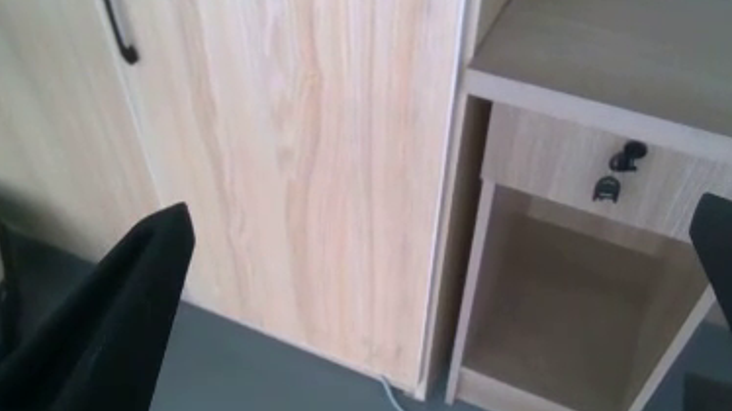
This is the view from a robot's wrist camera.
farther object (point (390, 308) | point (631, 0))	Point (390, 308).
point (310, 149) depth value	72.5 centimeters.
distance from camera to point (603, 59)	60.0 centimeters.
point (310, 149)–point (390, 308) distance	25.7 centimeters.
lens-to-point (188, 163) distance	82.6 centimeters.
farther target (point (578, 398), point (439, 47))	Point (578, 398).
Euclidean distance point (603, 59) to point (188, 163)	50.7 centimeters.
